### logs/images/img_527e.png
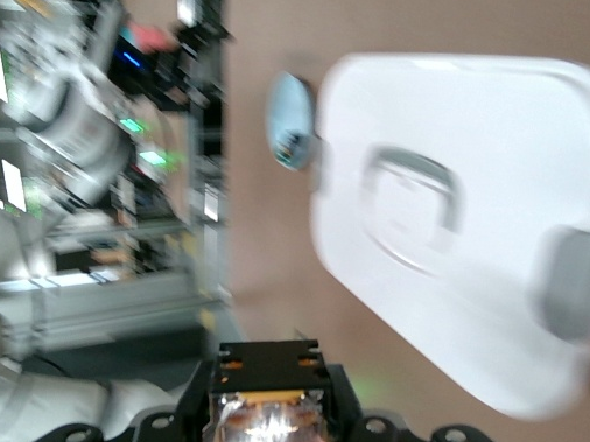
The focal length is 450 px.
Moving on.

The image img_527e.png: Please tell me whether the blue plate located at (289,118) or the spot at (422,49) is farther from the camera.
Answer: The blue plate located at (289,118) sits farther back.
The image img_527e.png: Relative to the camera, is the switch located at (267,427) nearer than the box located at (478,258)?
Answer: Yes
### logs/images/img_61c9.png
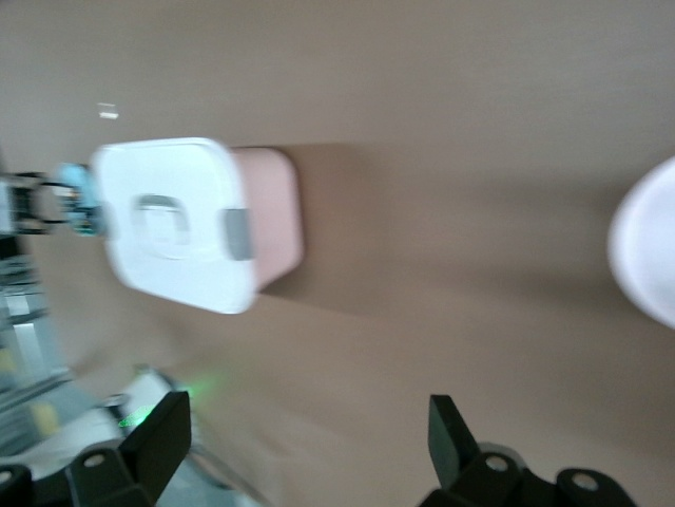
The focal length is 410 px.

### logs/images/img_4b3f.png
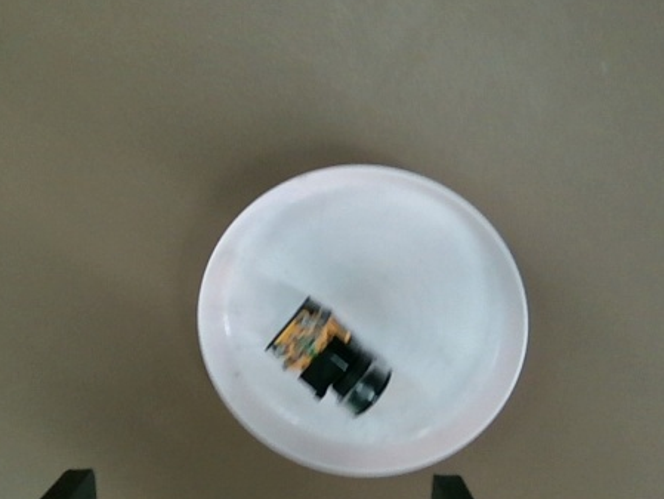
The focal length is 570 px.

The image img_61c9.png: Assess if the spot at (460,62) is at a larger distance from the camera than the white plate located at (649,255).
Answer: Yes
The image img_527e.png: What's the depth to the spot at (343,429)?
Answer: Roughly 4.6 in.
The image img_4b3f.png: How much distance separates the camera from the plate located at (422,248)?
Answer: The plate located at (422,248) sits about 12.5 in away.
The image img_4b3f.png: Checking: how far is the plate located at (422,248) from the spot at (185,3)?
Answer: approx 7.2 in
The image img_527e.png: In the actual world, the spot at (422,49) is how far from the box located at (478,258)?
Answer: About 14.0 in.
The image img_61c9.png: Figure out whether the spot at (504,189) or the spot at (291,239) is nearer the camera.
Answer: Going with the spot at (504,189).
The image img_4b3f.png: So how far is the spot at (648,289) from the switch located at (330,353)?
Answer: I get 7.0 in.
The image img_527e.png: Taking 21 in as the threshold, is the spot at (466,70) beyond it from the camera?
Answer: No
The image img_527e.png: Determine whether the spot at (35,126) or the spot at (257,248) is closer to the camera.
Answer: The spot at (35,126).
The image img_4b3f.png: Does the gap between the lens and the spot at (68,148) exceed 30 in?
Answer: No
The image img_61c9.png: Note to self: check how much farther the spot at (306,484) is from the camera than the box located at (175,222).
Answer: The gap is 10.0 in.
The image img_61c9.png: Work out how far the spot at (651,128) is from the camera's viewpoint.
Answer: About 14.8 in from the camera.
